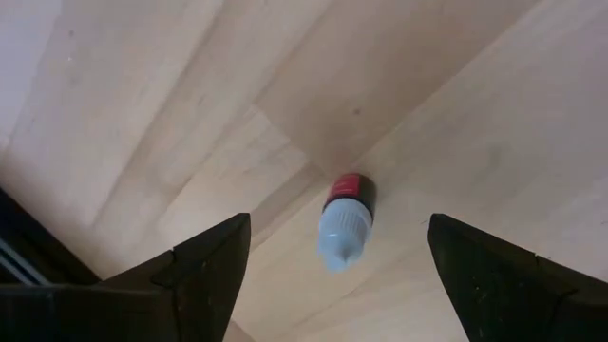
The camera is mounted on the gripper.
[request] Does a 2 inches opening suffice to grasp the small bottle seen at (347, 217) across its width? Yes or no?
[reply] yes
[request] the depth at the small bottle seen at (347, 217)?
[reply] 103 millimeters
